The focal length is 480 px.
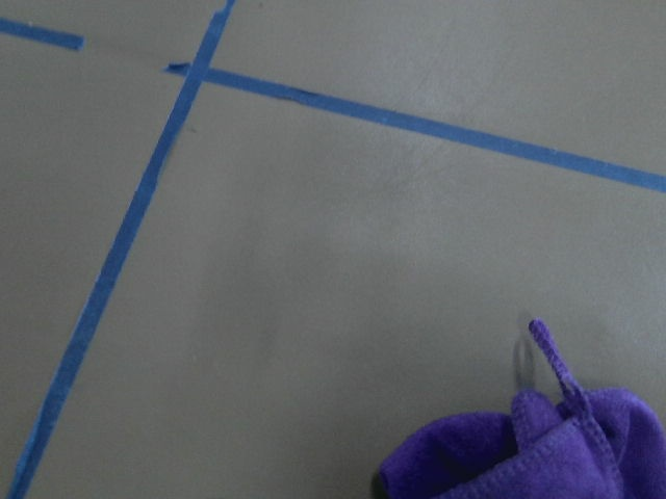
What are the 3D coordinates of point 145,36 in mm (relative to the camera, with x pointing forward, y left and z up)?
(285, 112, 125)

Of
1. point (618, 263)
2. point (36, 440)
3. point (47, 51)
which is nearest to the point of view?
point (36, 440)

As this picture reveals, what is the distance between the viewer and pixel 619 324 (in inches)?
9.53

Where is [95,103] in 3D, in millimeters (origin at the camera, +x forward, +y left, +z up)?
(271, 135, 81)

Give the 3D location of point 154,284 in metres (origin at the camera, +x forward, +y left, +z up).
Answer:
(0.240, 0.090, -0.018)

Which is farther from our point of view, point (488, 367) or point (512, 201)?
point (512, 201)

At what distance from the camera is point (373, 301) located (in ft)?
0.792

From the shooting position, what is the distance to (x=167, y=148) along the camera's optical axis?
264 millimetres

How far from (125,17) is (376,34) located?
15.1 centimetres

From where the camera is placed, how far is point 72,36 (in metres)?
0.283

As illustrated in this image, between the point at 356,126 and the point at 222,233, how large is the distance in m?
0.096

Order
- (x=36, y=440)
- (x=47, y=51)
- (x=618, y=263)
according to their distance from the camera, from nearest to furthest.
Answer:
1. (x=36, y=440)
2. (x=618, y=263)
3. (x=47, y=51)

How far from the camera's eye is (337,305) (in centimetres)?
24.0

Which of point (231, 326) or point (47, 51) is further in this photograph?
point (47, 51)

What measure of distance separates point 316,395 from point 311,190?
4.15 inches

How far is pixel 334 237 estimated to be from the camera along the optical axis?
251 mm

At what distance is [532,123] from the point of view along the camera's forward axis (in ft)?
0.905

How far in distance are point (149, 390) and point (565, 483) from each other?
18.1 cm

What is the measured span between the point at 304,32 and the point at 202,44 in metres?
0.061

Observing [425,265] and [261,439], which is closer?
[261,439]

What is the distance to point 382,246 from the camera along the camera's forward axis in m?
0.250

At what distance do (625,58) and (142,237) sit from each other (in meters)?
0.301

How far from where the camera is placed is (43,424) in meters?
0.219
